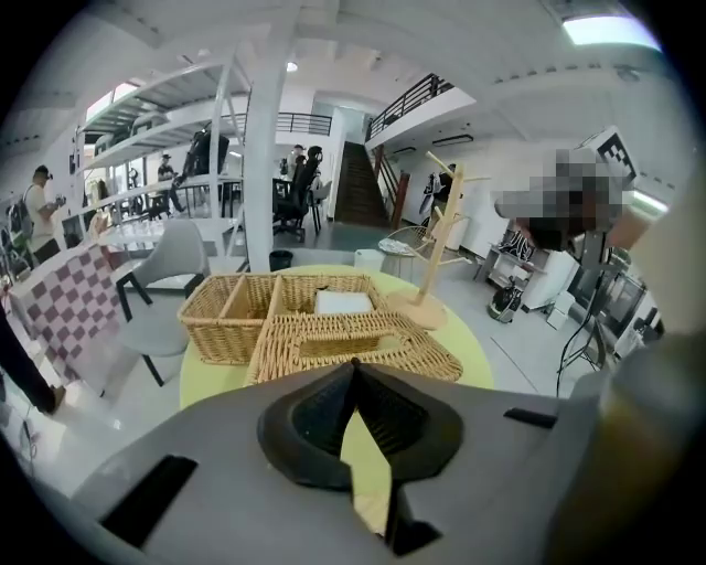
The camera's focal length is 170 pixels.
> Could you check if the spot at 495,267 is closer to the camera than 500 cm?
yes
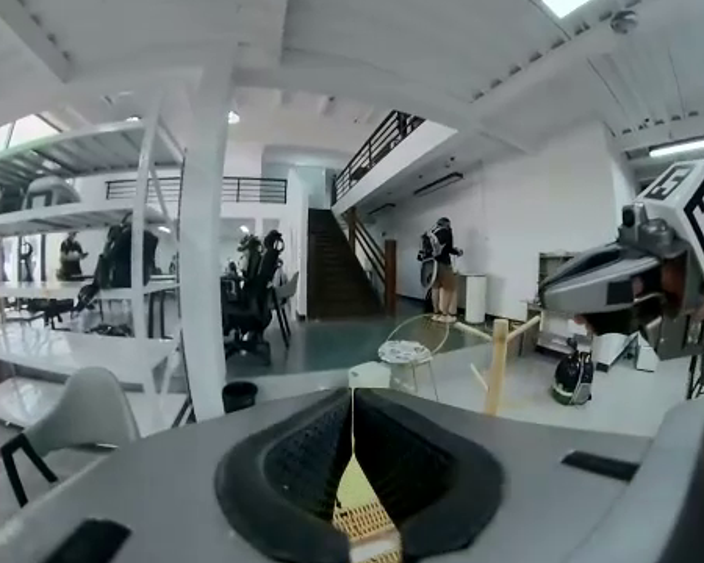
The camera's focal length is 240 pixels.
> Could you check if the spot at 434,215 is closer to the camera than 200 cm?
no
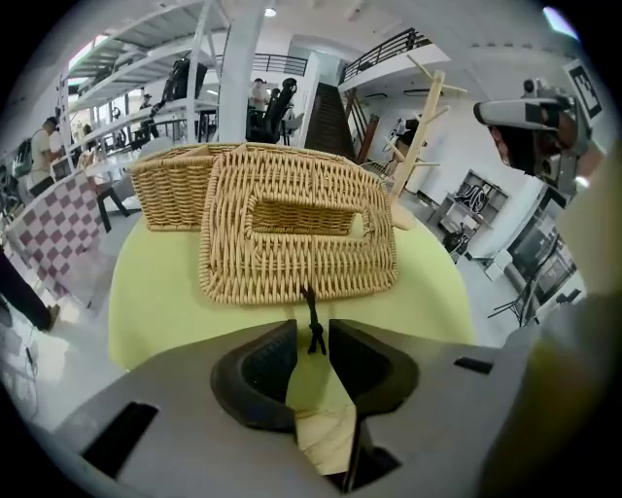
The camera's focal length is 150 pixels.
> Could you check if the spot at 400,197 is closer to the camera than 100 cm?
no
